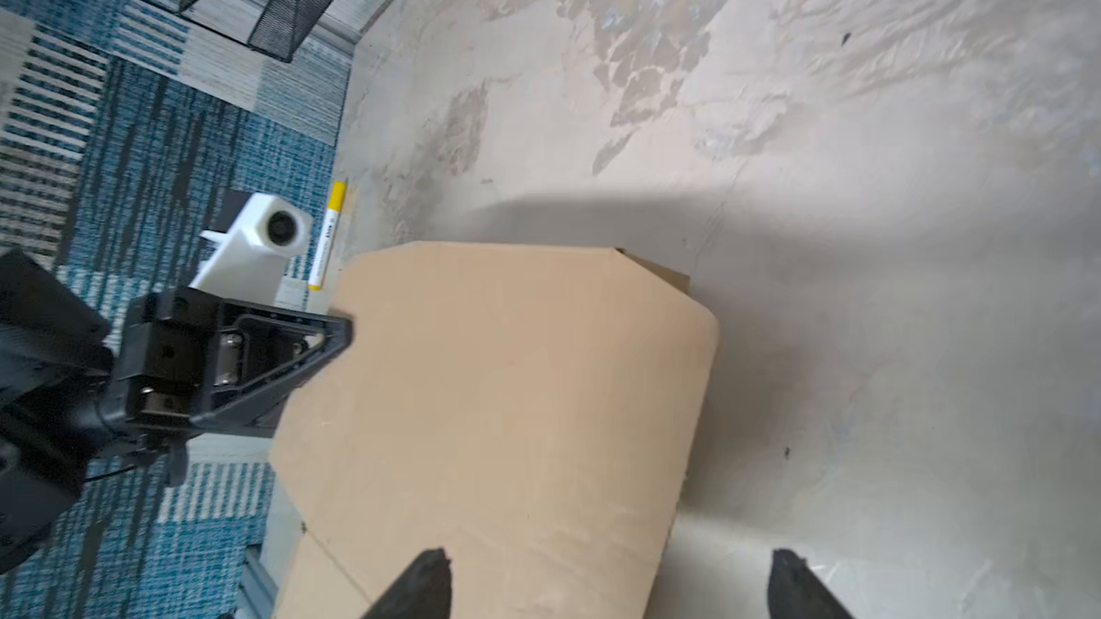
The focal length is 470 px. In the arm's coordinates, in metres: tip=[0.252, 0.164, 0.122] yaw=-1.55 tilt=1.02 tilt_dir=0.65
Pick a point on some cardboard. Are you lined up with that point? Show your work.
Cardboard: pixel (490, 436)
Going straight down, the gripper lands at: (813, 528)
Error right in the image ≈ -0.084 m
Error up in the image ≈ 0.032 m
Image right, in the arm's axes = (cos(yaw), sin(yaw)) = (cos(-1.55), sin(-1.55)) = (0.021, -1.000)
Image up, in the arm's axes = (-sin(yaw), cos(yaw)) = (1.000, 0.021)
Move = error right × image right + error up × image up = -0.084 × (0.021, -1.000) + 0.032 × (1.000, 0.021) = (0.030, 0.085) m
Goal = tip + move = (0.252, 0.164) + (0.030, 0.085) = (0.282, 0.249) m
Length of the move = √(0.030² + 0.085²) = 0.090 m
Lined up (within 0.02 m)? 0.090 ≥ 0.02, so no
